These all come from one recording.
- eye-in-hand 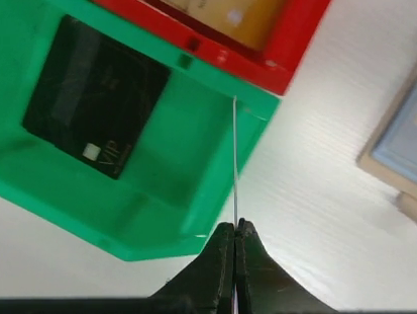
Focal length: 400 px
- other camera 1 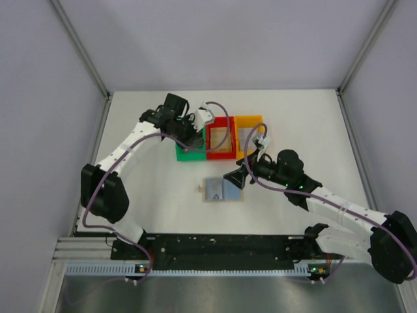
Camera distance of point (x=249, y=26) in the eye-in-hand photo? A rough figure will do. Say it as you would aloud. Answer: twenty-five centimetres
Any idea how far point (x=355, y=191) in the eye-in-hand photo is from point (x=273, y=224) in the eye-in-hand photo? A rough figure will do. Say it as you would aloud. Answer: seven centimetres
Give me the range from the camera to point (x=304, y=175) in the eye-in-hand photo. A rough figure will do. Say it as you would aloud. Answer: twenty-eight centimetres
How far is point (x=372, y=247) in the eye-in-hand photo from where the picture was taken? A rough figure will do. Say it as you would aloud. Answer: twenty-nine centimetres
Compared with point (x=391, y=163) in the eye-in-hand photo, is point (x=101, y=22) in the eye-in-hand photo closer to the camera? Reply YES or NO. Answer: YES
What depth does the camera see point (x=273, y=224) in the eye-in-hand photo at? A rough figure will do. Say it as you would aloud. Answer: twenty-nine centimetres
